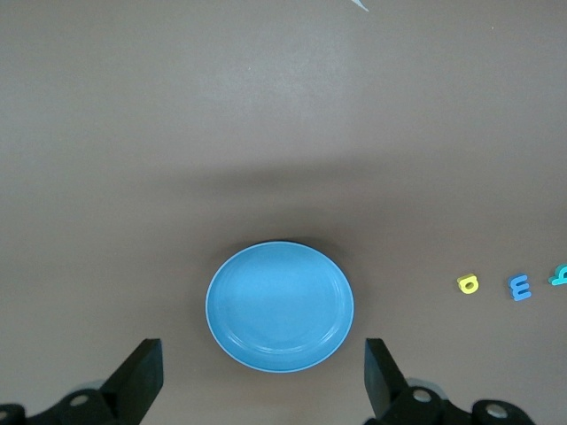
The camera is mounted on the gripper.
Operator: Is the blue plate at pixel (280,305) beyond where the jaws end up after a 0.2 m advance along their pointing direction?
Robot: Yes
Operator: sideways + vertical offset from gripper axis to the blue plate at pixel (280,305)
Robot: 0.002 m to the right / 0.088 m down
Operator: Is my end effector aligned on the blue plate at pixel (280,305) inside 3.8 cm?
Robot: No
